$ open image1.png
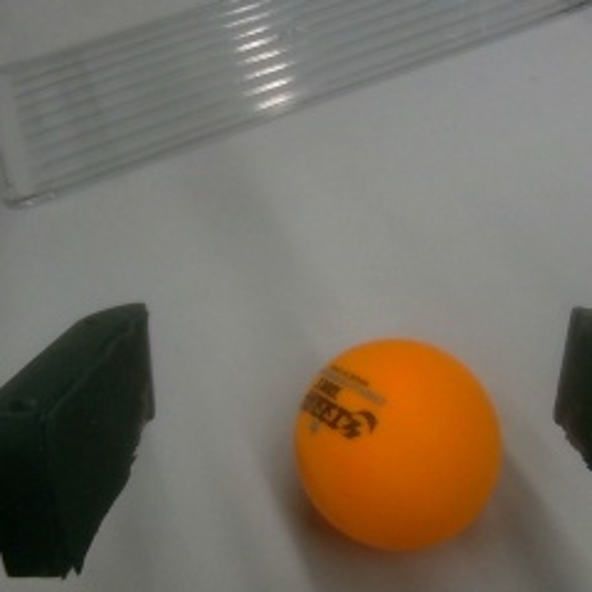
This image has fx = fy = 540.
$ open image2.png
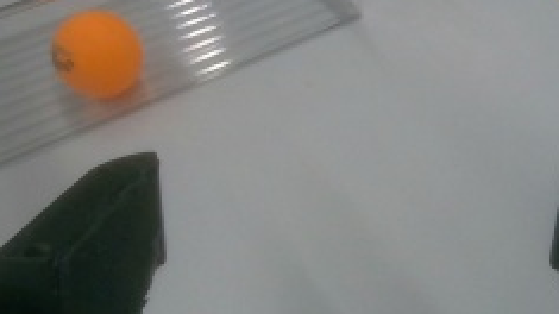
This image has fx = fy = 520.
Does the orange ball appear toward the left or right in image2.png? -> left
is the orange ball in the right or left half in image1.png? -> right
